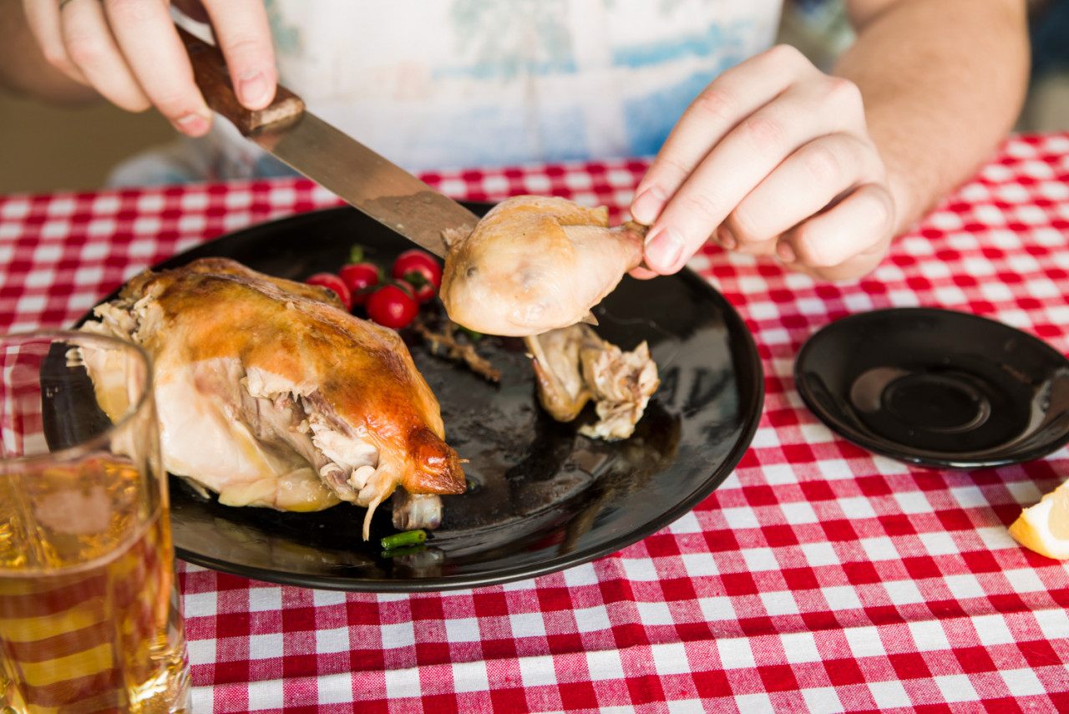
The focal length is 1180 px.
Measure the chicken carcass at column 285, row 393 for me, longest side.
Approximately 16.2 centimetres
